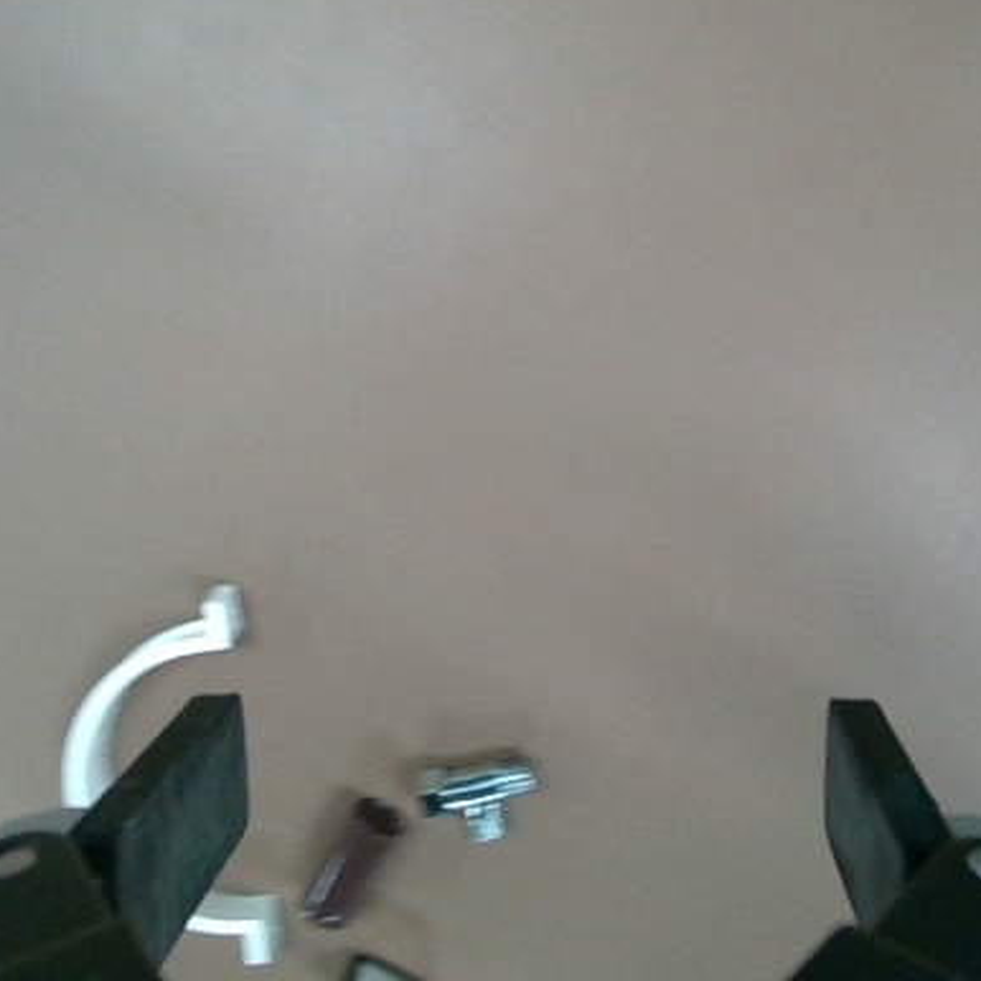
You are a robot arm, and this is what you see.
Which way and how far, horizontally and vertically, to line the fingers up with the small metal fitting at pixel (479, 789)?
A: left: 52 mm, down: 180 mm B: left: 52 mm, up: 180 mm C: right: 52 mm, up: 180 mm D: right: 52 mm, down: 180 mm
A
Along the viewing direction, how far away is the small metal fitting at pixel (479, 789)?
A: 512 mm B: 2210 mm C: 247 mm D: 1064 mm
A
